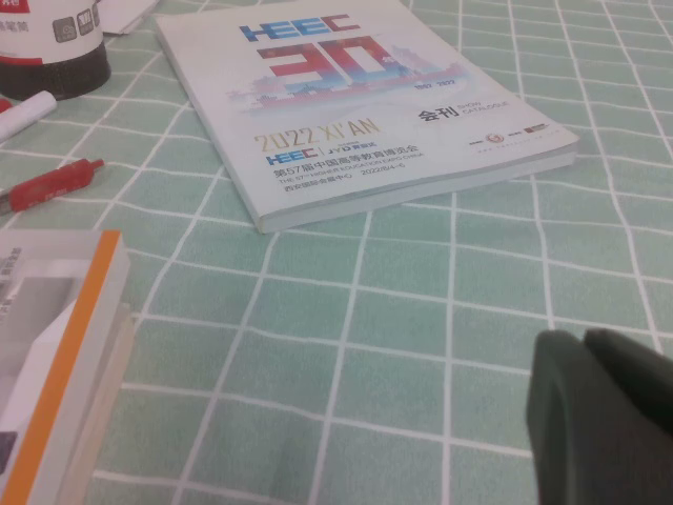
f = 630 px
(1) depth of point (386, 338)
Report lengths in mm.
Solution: roughly 294 mm
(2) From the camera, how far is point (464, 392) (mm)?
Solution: roughly 271 mm
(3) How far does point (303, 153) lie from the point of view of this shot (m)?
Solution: roughly 0.395 m
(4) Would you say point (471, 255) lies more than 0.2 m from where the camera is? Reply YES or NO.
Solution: YES
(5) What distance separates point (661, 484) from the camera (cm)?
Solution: roughly 6.8 cm
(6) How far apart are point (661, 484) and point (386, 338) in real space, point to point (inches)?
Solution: roughly 8.9 in
